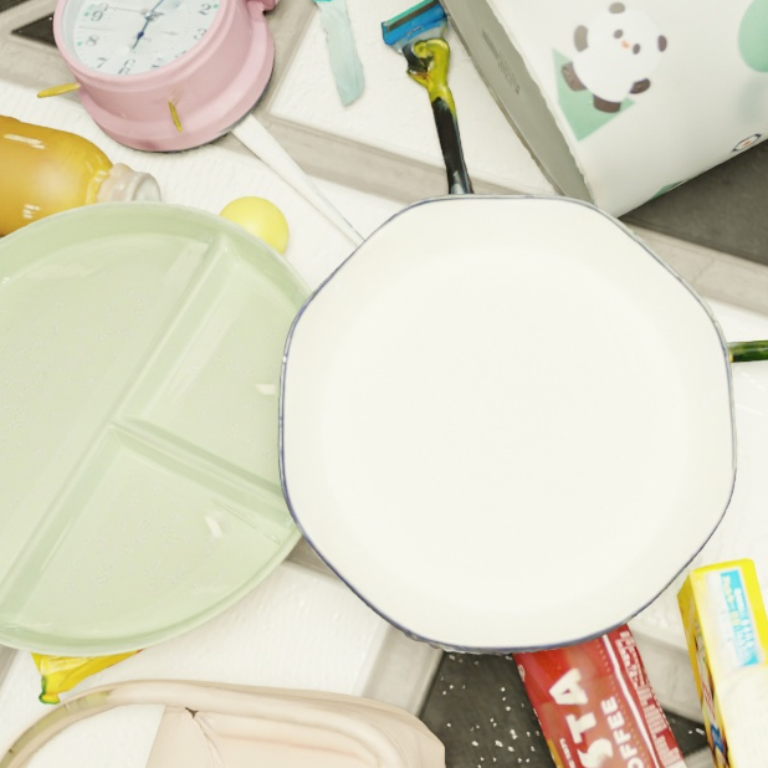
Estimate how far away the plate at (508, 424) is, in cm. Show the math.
Endpoints: (279, 424), (734, 424)
Real size ≈ 20.6 cm
Size in pixels = 734 − 279 = 455 px
Focal length ≈ 1140 px
Distance = focal length × real size ÷ size in pixels = 1140 × 20.6 ÷ 455 = 51.6 cm
